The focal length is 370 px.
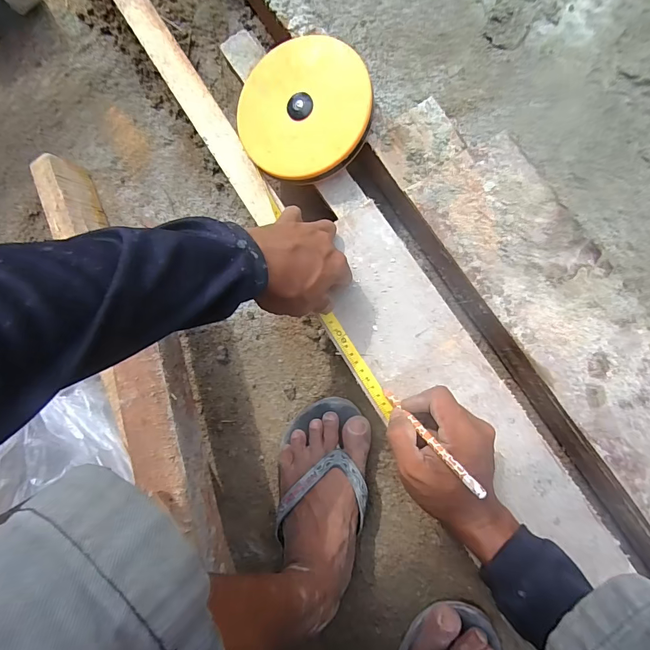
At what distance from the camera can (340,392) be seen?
1.506 feet

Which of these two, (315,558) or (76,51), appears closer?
(315,558)

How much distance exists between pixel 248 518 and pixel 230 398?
152 millimetres

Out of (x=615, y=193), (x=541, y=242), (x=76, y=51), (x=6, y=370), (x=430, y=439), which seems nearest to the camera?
(x=6, y=370)

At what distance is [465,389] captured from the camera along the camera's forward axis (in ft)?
1.228

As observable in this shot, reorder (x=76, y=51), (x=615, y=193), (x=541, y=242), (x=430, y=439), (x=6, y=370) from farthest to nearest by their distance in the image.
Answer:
(x=76, y=51), (x=615, y=193), (x=541, y=242), (x=430, y=439), (x=6, y=370)

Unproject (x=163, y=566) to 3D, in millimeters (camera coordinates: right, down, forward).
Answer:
(-50, 74, 115)

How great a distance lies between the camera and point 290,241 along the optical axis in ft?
0.989

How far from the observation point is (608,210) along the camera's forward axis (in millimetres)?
433

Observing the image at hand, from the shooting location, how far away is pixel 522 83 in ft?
1.508

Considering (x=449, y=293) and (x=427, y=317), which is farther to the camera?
(x=449, y=293)

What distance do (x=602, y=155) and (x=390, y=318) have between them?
0.328 m

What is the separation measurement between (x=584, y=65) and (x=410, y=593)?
2.182 feet

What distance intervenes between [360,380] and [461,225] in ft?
0.610

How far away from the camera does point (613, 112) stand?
443 millimetres

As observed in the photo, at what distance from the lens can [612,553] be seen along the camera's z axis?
1.146ft

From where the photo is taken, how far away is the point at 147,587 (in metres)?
0.112

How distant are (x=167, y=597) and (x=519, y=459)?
346mm

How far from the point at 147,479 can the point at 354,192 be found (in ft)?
1.185

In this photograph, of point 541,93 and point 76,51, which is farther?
point 76,51

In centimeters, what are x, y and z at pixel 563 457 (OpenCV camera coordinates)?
(27.0, 15.0, 42.2)

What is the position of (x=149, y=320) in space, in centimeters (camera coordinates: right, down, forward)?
(-10.5, -0.3, 22.4)

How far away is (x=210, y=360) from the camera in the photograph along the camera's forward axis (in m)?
0.485
